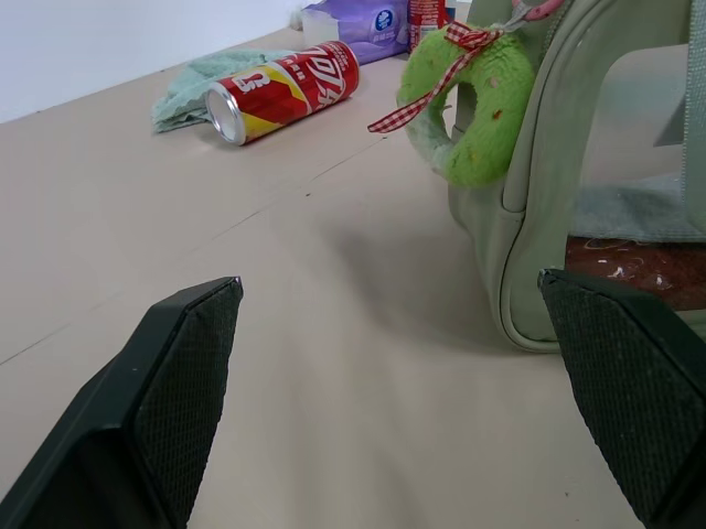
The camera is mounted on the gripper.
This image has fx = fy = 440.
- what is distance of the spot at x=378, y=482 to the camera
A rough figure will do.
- 16 centimetres or so.
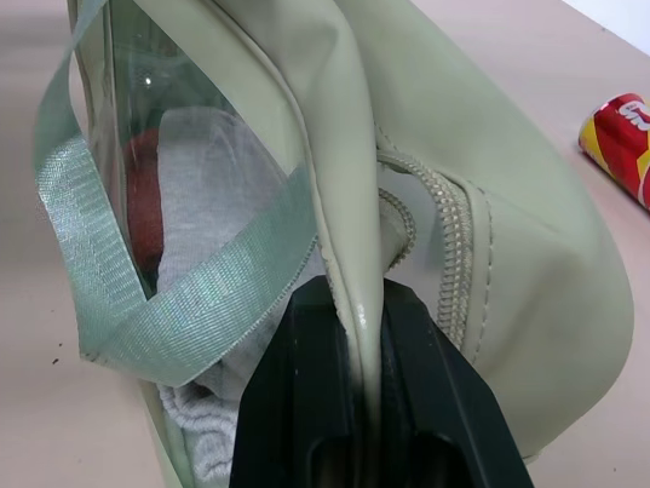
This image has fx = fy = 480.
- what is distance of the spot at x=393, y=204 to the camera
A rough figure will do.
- 10 centimetres or so.
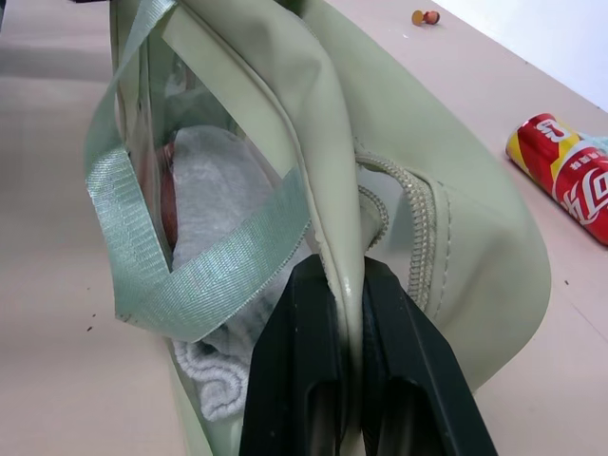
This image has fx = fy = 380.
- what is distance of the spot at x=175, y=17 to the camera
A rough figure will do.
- 13 centimetres or so.
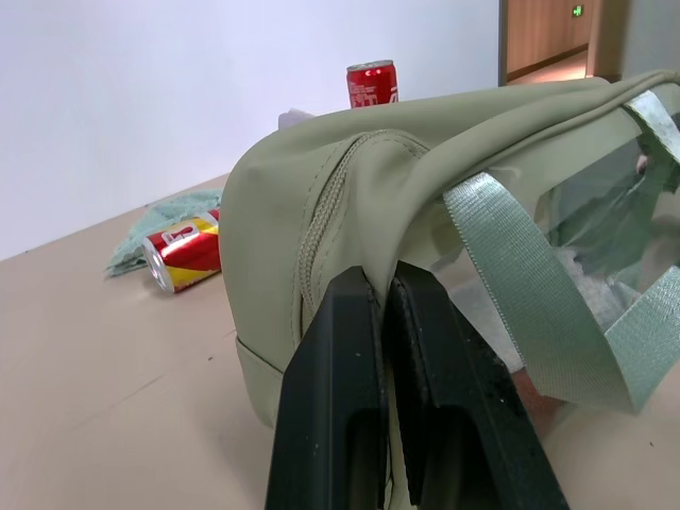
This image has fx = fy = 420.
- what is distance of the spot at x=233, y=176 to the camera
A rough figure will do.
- 15 centimetres or so.
